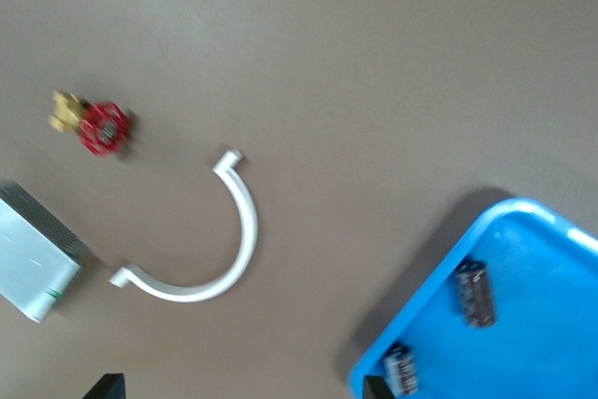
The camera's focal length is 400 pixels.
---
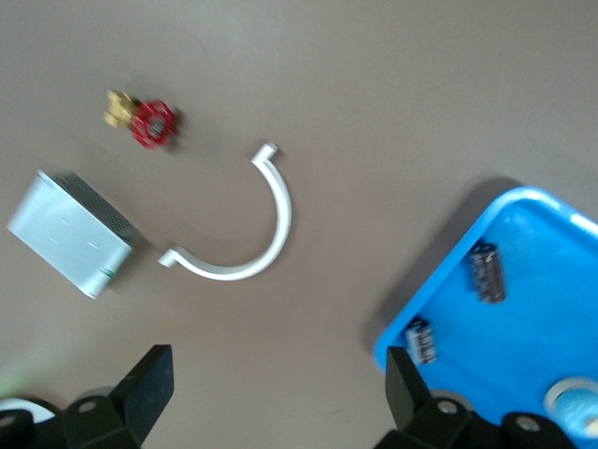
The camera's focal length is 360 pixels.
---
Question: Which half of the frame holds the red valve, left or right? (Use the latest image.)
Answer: left

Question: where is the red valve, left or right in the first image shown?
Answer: left

